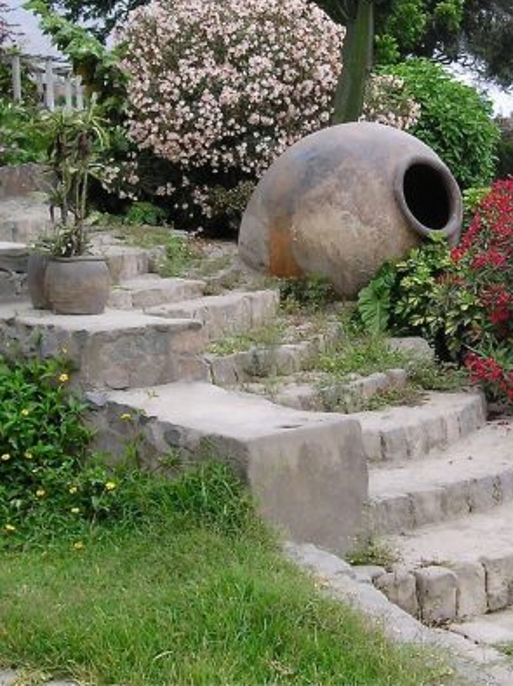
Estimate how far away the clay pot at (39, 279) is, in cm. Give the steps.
Edges: (39, 248), (37, 309)
Actual size ~ 30.4 cm
Size in pixels = sqrt((39 - 37)**2 + (309 - 248)**2) = 61 px
Focal length ~ 1160 px
Depth = focal length * actual size / size in pixels = 1160 * 30.4 / 61 = 578.1 cm
